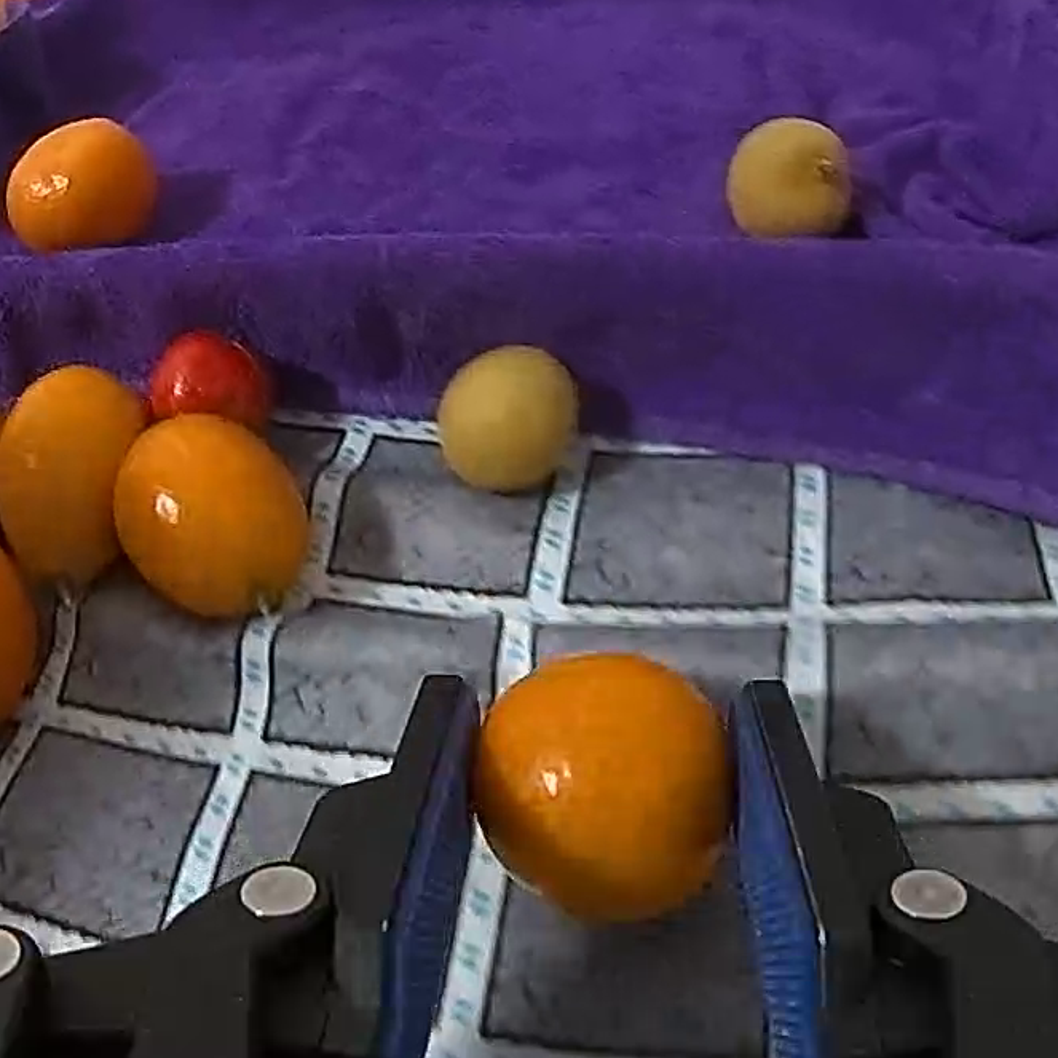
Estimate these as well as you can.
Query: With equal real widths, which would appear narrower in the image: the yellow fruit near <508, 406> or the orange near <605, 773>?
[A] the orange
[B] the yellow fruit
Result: B
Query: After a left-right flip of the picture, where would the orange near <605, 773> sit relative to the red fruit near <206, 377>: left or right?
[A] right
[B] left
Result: B
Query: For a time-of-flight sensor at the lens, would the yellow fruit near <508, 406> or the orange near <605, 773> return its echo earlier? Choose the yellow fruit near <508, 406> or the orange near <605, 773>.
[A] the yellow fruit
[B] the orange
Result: B
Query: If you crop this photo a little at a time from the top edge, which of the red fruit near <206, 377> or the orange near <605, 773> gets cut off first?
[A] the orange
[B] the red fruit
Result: B
